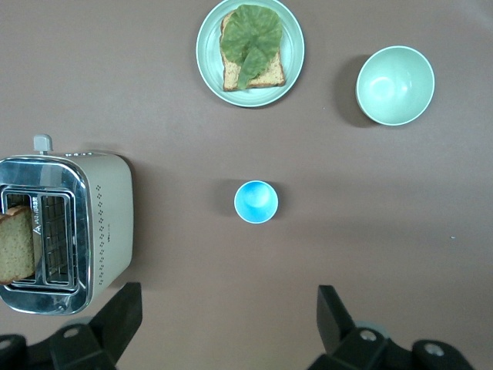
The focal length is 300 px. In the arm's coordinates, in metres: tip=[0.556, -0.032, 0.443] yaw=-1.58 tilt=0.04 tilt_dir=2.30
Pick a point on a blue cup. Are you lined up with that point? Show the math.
Blue cup: pixel (256, 198)
Going straight down, the gripper lands at: (250, 194)
Error right in the image ≈ 0.012 m
Error up in the image ≈ -0.008 m
Image right, in the arm's axes = (cos(yaw), sin(yaw)) = (cos(-1.58), sin(-1.58)) = (-0.009, -1.000)
Image up, in the arm's axes = (-sin(yaw), cos(yaw)) = (1.000, -0.009)
Move = error right × image right + error up × image up = 0.012 × (-0.009, -1.000) + (-0.008) × (1.000, -0.009) = (-0.008, -0.012) m
Goal = tip + move = (0.556, -0.032) + (-0.008, -0.012) = (0.548, -0.044) m
Length of the move = √((-0.008)² + (-0.012)²) = 0.014 m
Lined up (within 0.02 m)? 0.014 < 0.02, so yes
